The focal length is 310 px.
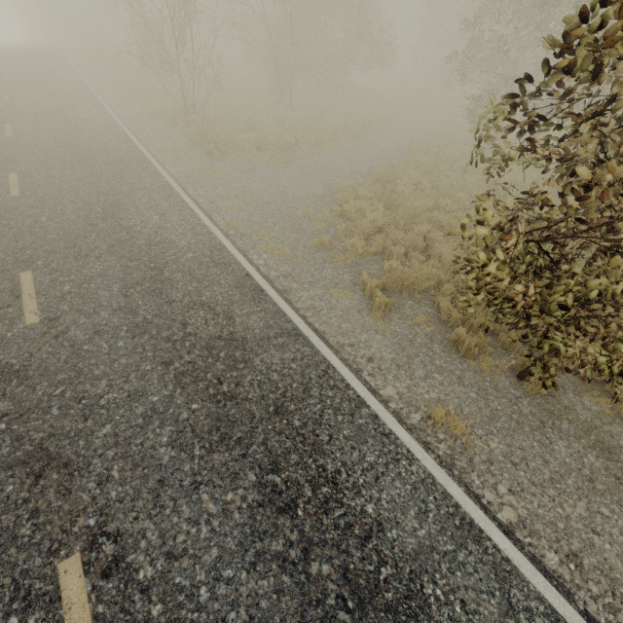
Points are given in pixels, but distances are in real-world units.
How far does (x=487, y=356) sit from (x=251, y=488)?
438cm

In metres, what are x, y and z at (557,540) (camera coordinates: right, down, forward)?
(2.84, 2.65, 3.60)

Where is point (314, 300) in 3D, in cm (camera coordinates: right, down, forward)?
(7, -22, 625)

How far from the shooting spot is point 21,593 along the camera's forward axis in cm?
266

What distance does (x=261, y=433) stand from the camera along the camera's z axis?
3922 mm

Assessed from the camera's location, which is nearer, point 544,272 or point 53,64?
point 544,272

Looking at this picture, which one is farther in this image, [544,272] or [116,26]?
[116,26]

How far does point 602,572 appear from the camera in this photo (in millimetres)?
3420

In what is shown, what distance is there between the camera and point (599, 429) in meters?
4.74

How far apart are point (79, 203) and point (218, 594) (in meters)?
8.52

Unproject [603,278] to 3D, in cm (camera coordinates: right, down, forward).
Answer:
(216, -24, 231)

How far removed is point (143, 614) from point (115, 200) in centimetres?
839

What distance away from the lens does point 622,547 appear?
362 cm

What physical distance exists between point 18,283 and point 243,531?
18.3 feet

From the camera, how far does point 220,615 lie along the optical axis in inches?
106

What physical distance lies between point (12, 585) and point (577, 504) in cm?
606

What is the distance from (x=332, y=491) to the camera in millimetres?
3535

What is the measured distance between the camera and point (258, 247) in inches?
293

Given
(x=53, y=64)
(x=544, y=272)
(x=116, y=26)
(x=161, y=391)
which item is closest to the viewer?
(x=544, y=272)

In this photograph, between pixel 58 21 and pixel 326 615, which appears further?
pixel 58 21

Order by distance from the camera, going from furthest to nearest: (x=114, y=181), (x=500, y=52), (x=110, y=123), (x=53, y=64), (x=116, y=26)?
1. (x=116, y=26)
2. (x=53, y=64)
3. (x=500, y=52)
4. (x=110, y=123)
5. (x=114, y=181)

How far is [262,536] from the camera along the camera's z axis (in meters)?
3.13
